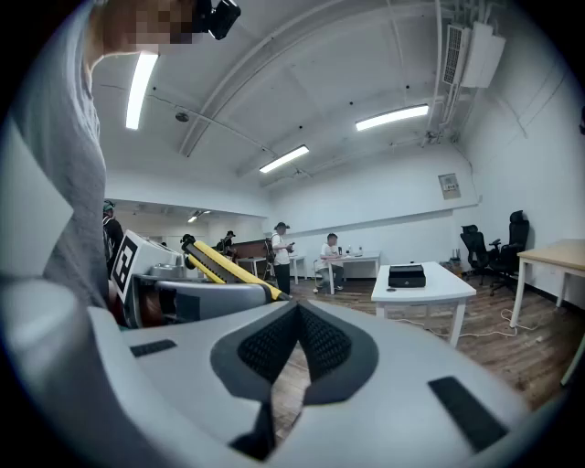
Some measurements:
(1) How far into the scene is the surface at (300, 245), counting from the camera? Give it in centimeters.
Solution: 412cm or so.
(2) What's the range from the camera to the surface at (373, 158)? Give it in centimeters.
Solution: Looks like 287cm.
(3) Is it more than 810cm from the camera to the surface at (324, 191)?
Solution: nope
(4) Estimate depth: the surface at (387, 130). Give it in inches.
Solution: Approximately 87in.
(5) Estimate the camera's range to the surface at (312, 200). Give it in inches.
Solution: Maybe 150in.
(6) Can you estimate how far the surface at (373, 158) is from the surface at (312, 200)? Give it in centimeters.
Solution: It's about 192cm.
